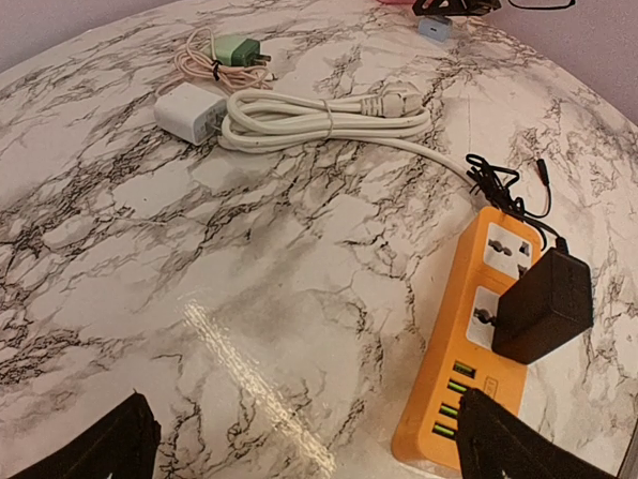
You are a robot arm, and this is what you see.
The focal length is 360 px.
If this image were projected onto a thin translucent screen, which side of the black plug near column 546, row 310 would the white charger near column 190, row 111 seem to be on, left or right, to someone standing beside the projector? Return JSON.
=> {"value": "left"}
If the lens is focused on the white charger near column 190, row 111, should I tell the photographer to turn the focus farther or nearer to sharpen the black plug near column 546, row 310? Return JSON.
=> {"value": "nearer"}
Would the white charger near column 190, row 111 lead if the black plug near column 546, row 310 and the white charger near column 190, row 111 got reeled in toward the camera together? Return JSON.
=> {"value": "no"}
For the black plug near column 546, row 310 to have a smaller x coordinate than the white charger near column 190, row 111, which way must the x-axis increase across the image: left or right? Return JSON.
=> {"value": "left"}
